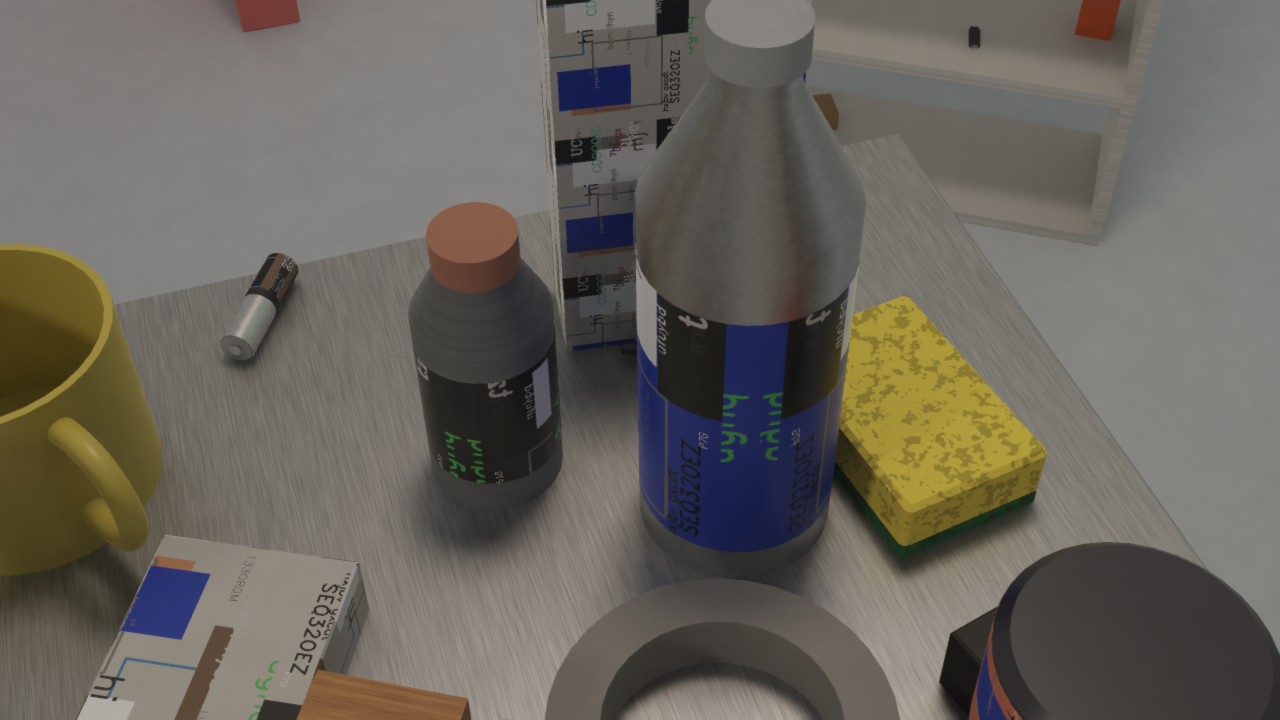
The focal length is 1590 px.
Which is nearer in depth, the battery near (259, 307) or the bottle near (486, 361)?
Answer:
The bottle
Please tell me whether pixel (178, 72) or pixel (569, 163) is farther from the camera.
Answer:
Pixel (178, 72)
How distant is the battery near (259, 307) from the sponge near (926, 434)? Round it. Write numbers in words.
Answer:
Twenty-seven centimetres
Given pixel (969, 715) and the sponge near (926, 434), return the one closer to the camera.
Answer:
Pixel (969, 715)
